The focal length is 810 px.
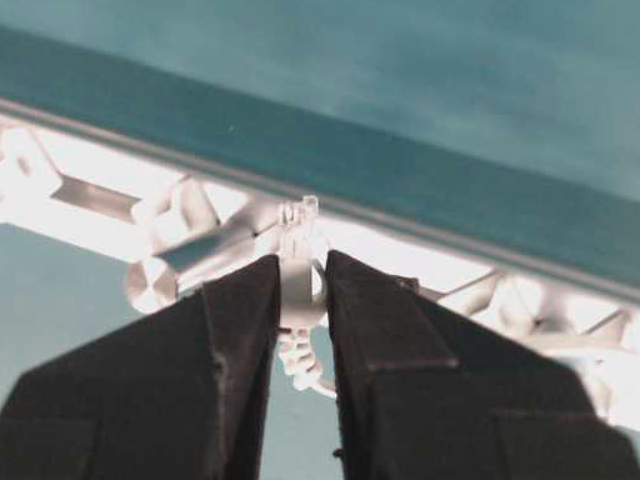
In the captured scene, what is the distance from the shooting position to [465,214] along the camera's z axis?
22.7 centimetres

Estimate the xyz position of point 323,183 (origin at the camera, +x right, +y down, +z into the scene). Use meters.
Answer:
(0.001, -0.016, 0.235)

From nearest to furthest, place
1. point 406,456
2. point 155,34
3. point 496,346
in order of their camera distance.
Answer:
point 406,456 → point 496,346 → point 155,34

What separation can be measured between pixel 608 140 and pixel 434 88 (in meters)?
0.048

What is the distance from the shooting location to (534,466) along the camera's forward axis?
0.071 m

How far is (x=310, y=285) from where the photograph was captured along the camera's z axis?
15.9 centimetres

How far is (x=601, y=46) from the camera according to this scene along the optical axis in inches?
8.38

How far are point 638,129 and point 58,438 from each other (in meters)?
0.183

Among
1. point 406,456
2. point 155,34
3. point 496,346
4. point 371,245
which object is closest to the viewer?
point 406,456

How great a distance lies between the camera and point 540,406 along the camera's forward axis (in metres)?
0.080

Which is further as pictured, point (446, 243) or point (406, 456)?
point (446, 243)

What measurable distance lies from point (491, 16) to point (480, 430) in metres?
0.164

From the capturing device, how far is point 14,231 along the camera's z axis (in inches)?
10.31

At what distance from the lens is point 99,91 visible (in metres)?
0.247

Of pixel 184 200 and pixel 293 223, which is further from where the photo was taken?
pixel 184 200

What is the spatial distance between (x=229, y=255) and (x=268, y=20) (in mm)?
78

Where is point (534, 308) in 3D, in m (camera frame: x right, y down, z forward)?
(0.052, 0.016, 0.197)

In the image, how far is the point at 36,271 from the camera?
0.859 feet

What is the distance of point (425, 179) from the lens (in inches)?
8.97

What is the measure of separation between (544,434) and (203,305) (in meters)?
0.051

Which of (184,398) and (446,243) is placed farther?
(446,243)

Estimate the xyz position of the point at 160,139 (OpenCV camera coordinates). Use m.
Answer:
(-0.048, -0.030, 0.245)

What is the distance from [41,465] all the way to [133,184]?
0.504 feet
